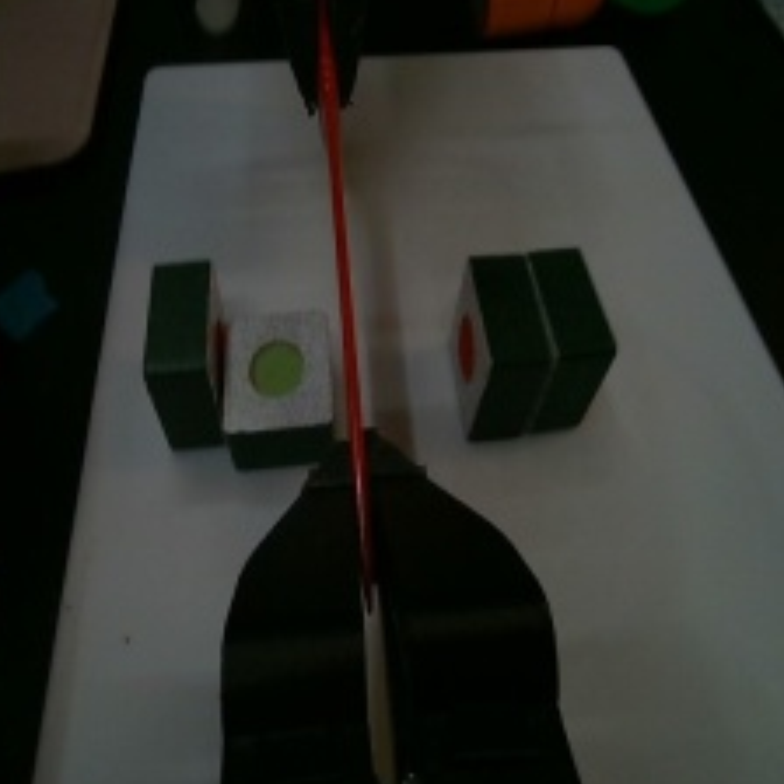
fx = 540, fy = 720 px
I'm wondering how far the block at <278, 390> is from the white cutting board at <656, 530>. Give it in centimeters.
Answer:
14.3 cm
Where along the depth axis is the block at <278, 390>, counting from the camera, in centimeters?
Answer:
19.2 cm
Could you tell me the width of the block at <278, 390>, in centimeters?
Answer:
3.7 cm
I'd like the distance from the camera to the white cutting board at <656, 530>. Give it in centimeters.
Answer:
19.6 cm
